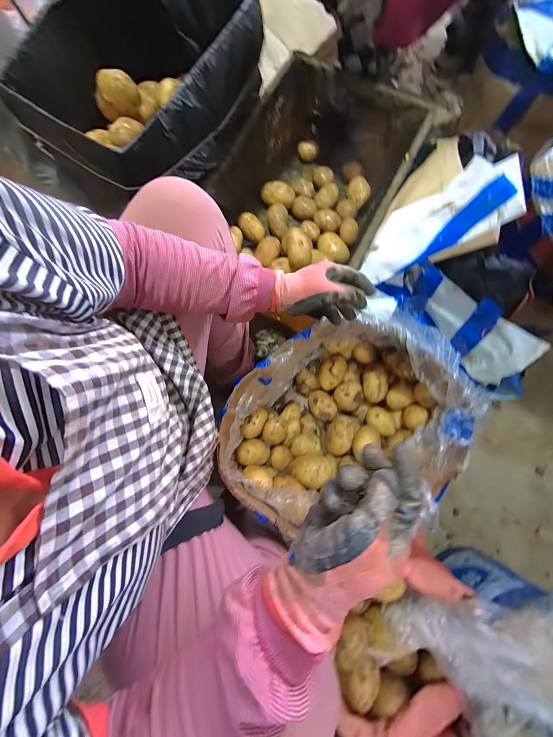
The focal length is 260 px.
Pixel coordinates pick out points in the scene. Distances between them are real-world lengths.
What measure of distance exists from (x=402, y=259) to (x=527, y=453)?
670 mm

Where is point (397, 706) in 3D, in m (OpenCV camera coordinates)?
(0.206, 0.578, 0.445)

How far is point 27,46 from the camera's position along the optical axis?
515 millimetres

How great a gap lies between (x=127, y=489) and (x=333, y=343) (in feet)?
1.66

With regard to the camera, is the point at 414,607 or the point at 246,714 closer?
the point at 246,714

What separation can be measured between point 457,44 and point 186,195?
4.341ft

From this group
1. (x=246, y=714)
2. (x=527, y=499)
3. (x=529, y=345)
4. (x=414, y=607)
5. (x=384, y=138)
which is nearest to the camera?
(x=246, y=714)

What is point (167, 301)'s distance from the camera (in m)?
0.35

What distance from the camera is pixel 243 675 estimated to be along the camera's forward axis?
0.593 feet

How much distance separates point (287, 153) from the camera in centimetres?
84.6

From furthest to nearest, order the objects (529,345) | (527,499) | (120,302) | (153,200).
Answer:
(527,499), (529,345), (153,200), (120,302)

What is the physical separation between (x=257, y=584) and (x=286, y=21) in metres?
1.74

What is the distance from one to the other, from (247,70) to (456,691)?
4.071ft

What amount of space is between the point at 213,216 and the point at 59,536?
1.402ft

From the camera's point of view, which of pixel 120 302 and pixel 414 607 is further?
pixel 414 607

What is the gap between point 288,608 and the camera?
19.8 centimetres

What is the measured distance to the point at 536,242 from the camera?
21.70 inches

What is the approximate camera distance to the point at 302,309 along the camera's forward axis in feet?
1.30

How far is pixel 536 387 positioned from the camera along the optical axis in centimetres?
75.2

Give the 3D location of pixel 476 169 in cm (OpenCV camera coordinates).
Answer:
(33.6, -33.4, 43.8)

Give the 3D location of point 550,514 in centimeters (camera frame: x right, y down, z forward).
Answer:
(72.1, 38.4, 68.5)

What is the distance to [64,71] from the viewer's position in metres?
0.57

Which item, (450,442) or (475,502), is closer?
(450,442)
